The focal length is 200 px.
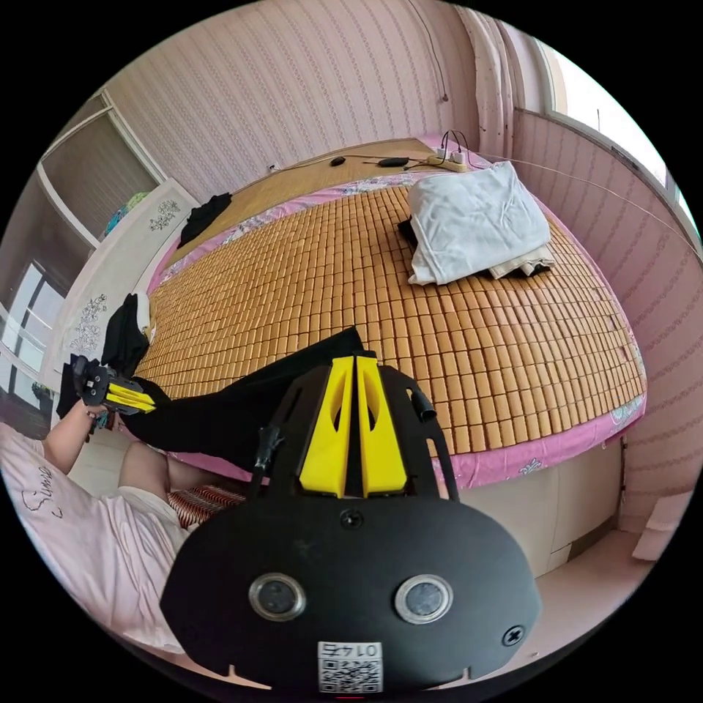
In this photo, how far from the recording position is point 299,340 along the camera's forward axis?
0.420 m

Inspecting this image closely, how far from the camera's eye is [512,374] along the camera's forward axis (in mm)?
282

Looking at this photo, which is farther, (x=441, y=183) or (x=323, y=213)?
(x=323, y=213)

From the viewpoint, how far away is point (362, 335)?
1.270ft

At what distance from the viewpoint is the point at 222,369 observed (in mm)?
457

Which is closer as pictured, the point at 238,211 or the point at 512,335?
the point at 512,335

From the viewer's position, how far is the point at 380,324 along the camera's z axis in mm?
389

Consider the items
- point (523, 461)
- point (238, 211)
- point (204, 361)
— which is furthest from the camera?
point (238, 211)

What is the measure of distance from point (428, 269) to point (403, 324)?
0.404ft

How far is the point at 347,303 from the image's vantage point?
42.6cm

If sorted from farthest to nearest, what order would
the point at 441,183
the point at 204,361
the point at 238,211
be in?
the point at 238,211, the point at 204,361, the point at 441,183

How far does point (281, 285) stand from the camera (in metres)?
0.518

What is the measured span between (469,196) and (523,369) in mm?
374

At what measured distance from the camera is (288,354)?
1.366ft

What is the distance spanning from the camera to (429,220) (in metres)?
0.358

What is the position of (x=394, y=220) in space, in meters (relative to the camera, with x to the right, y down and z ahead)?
(0.124, -0.405, 0.515)

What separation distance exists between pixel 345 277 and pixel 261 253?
384mm

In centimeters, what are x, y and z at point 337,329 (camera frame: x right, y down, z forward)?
(-2.8, -5.8, 40.7)

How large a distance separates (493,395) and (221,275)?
35.31 inches

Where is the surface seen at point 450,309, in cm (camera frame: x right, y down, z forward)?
(18.9, -9.4, 36.0)

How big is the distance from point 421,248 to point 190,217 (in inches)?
72.68

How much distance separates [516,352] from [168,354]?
98.8cm

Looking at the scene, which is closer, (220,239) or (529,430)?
(529,430)
